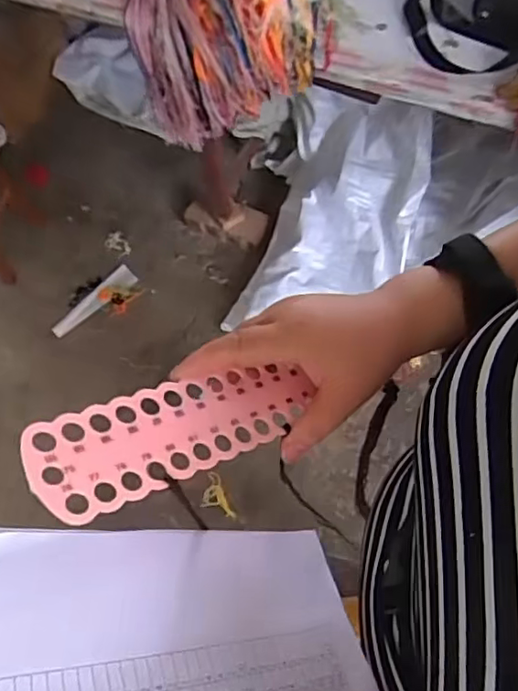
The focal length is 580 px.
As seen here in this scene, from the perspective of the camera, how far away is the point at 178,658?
12.83 inches

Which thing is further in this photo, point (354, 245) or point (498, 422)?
point (354, 245)

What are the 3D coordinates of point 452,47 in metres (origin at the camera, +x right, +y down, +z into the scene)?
(0.373, -0.554, 1.204)

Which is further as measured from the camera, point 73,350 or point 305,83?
point 73,350

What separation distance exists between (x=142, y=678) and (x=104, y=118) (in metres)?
2.134

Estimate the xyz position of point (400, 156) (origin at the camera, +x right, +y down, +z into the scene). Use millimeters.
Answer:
(365, -467, 1570)

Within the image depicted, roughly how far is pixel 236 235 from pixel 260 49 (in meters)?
0.641

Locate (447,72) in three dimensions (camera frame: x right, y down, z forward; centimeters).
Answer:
(35.3, -49.3, 116.6)

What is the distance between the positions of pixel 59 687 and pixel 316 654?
6.45 inches

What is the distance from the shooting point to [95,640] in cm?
31.2

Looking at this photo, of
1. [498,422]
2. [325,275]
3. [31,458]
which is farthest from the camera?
[325,275]

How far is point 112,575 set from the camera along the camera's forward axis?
340mm

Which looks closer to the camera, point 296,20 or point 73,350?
point 296,20

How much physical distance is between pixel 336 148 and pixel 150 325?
0.723 meters

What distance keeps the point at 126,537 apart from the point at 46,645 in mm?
80

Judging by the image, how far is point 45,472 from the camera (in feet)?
0.994

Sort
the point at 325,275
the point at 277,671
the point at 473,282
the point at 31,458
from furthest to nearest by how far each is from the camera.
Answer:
the point at 325,275 → the point at 473,282 → the point at 277,671 → the point at 31,458

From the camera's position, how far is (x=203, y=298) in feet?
5.739

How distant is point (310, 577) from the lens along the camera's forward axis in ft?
1.344

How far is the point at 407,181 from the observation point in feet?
5.154

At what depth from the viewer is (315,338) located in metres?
0.375

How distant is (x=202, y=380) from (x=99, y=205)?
174.3 centimetres

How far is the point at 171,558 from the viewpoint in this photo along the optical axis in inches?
14.54
